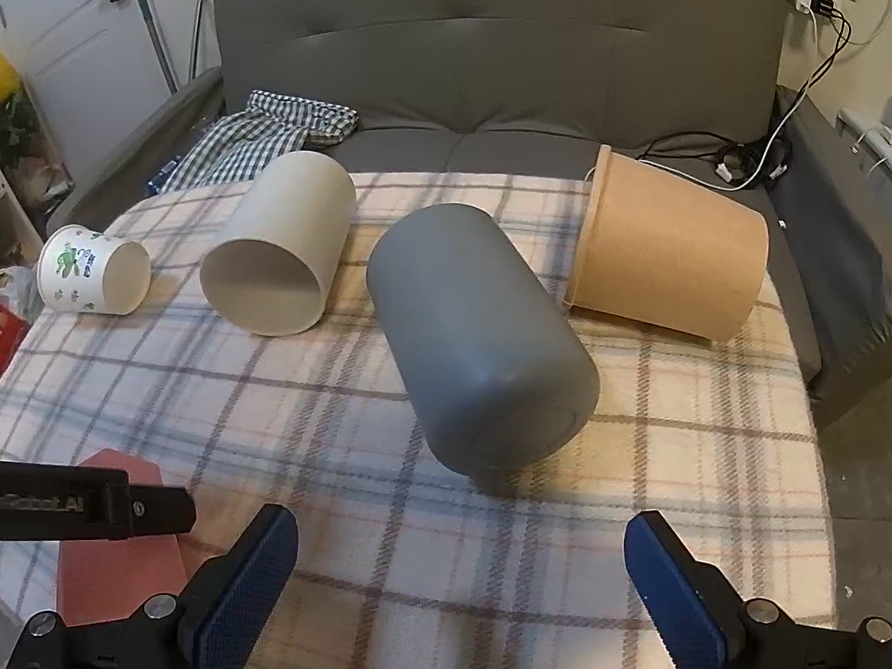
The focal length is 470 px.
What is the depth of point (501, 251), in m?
0.182
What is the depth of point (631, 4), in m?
0.557
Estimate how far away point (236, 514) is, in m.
0.189
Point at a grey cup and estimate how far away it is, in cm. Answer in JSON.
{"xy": [479, 346], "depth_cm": 15.7}
